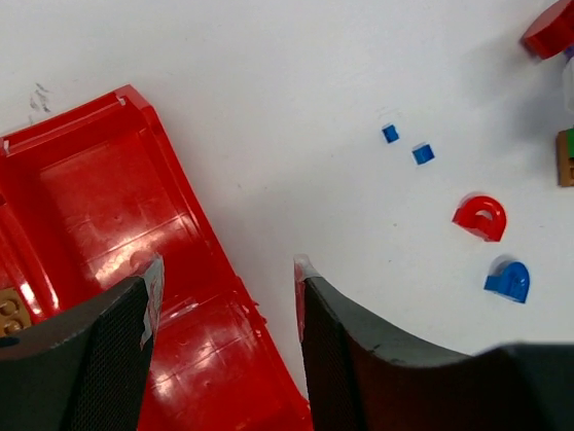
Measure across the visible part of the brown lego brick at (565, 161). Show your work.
True size ≈ 6.3 cm
Edge pixels: (565, 131), (565, 186)
Apparent size = 186 - 131 = 55 px
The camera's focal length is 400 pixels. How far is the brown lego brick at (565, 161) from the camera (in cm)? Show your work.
Depth = focal length * true size / apparent size = 400 * 6.3 / 55 = 45.8 cm
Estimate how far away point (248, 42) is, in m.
0.38
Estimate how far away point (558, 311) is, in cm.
44.8
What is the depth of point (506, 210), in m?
0.44
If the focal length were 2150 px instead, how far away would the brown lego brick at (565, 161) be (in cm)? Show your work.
Depth = focal length * true size / apparent size = 2150 * 6.3 / 55 = 246.3 cm
